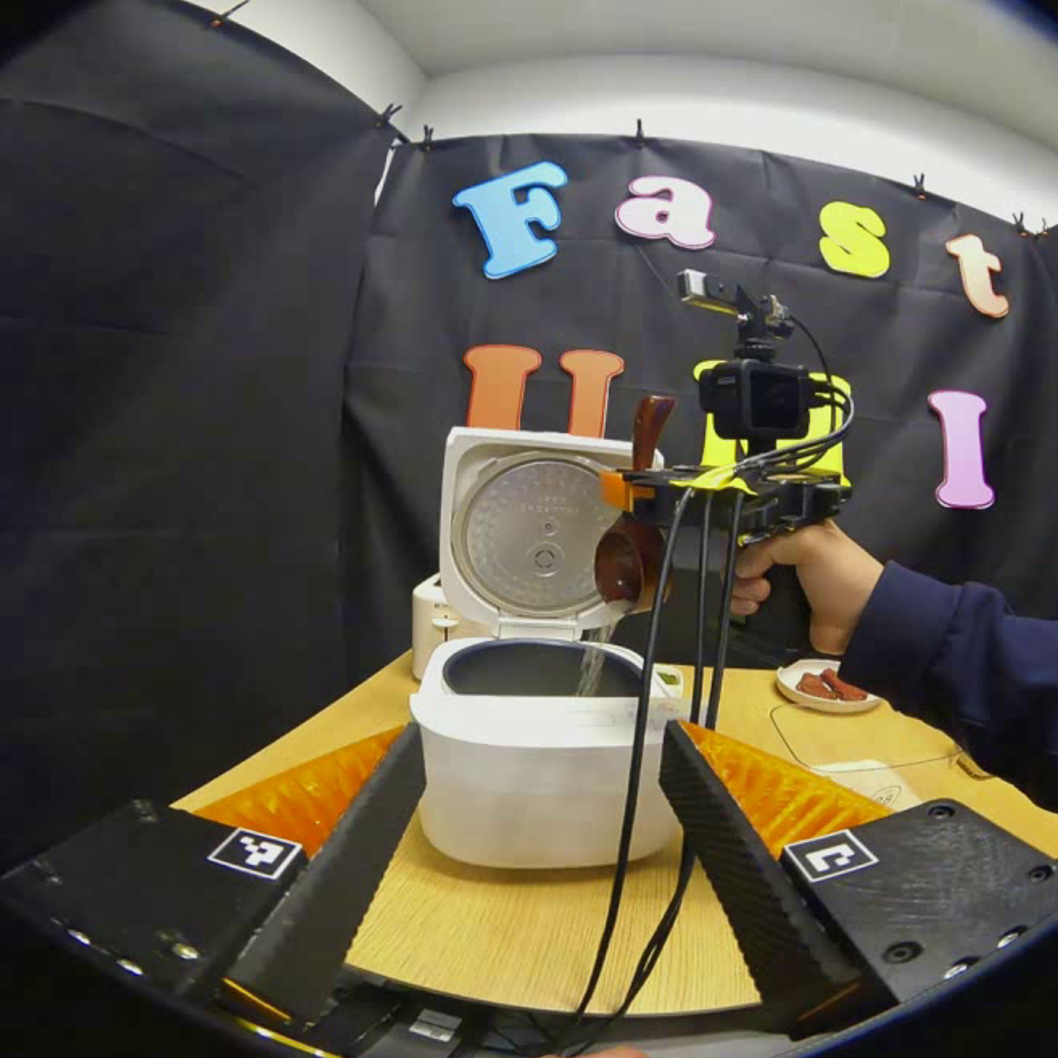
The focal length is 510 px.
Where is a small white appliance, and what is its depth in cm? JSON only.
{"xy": [525, 743], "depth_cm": 26.8}
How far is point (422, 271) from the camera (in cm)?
94.3
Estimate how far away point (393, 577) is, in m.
0.941
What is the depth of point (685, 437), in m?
0.924
